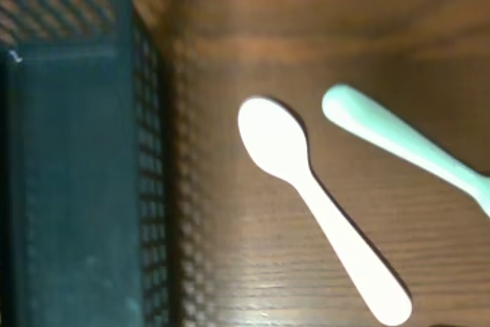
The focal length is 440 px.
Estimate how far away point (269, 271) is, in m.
0.269
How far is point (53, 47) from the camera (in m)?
0.267
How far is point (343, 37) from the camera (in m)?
0.261
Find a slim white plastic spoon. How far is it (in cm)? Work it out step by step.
Location: (272, 132)
Edge pixels: (247, 99), (397, 324)
Size in pixels = sqrt((397 - 247)^2 + (324 - 99)^2) = 270 px
Physical size ≈ 16.4 cm
Distance = focal length * physical size / size in pixels = 440 * 16.4 / 270 = 26.7 cm
